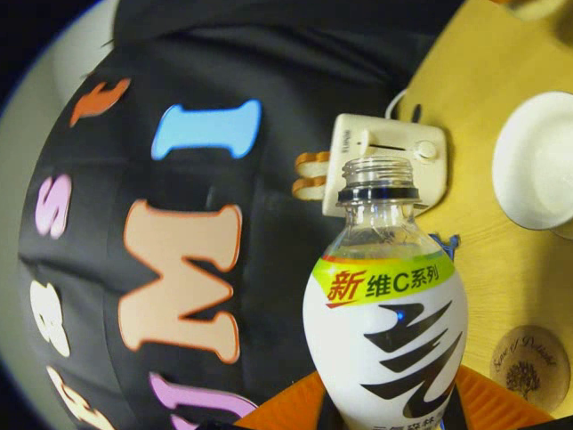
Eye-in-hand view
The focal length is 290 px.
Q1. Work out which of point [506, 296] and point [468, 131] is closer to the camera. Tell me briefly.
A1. I'd say point [506, 296].

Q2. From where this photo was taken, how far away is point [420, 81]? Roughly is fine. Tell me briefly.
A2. About 56 centimetres from the camera.

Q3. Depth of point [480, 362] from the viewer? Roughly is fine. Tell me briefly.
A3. Maybe 22 centimetres.

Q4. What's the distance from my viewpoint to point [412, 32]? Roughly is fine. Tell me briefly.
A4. 74 centimetres or so.

